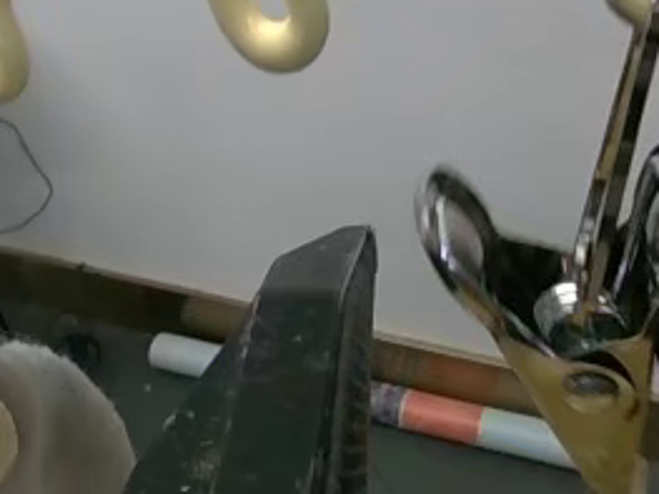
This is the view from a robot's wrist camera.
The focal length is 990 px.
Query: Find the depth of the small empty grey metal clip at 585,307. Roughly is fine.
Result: 99 mm
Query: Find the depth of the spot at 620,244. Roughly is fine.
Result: 100 mm
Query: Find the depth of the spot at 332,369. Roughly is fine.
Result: 75 mm
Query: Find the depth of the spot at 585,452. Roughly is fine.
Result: 113 mm
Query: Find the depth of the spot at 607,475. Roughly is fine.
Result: 115 mm
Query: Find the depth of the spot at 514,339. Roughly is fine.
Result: 102 mm
